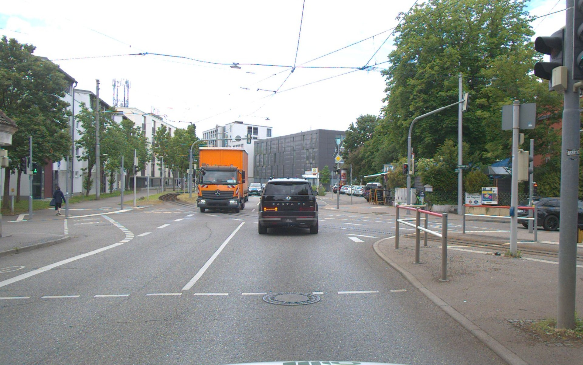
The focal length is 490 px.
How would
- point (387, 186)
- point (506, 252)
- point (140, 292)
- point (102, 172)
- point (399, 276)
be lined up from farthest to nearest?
1. point (102, 172)
2. point (387, 186)
3. point (506, 252)
4. point (399, 276)
5. point (140, 292)

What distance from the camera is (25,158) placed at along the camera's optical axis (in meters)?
28.8

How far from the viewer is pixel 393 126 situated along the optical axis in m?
45.1

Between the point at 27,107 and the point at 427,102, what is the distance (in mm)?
29093

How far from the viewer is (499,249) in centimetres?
1171

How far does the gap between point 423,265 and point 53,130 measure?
28246 millimetres

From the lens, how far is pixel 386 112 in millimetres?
47007

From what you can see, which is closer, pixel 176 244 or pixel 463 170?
pixel 176 244

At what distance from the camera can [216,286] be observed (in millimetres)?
7343

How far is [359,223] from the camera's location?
20997 millimetres

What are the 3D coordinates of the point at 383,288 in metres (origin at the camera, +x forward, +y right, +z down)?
(7.08, 1.25, 1.49)

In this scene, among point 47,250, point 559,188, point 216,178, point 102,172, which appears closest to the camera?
point 47,250

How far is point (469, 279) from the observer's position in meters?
7.32

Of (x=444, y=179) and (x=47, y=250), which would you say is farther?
(x=444, y=179)

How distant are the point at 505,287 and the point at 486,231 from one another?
12.3 metres

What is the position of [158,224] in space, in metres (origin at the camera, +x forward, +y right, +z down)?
(19.95, -5.60, 1.75)

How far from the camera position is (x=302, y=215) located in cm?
1430

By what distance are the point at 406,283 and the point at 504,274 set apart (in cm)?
167

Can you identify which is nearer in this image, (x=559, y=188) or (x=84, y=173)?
(x=559, y=188)

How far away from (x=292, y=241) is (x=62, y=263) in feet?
19.4

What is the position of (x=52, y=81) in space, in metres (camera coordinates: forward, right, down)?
(31.73, -15.79, -6.05)

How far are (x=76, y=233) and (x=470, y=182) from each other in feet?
77.5

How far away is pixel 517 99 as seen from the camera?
31636 millimetres
